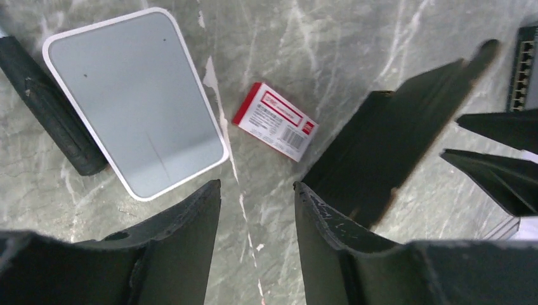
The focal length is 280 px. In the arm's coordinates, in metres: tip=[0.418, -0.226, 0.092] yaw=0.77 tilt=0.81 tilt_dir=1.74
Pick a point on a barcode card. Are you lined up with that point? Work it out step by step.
Barcode card: pixel (269, 117)
Where the gripper would land if lowered vertically: (220, 162)
Offset right in the picture: about 0.044 m
Offset up in the picture: about 0.028 m
Picture right, in the arm's axes = (cos(yaw), sin(yaw)) = (cos(0.77), sin(0.77)) = (0.718, 0.696)
Picture up, in the arm's axes = (-sin(yaw), cos(yaw)) = (-0.696, 0.718)
Move = offset right * picture right + offset up * picture up = 0.044 * (0.718, 0.696) + 0.028 * (-0.696, 0.718) = (0.012, 0.051) m
Target = tip + move = (0.418, -0.226) + (0.012, 0.051) = (0.430, -0.175) m
Distance to move = sqrt(0.012^2 + 0.051^2) = 0.052 m
Lined up (within 0.02 m)? 0.052 >= 0.02, so no
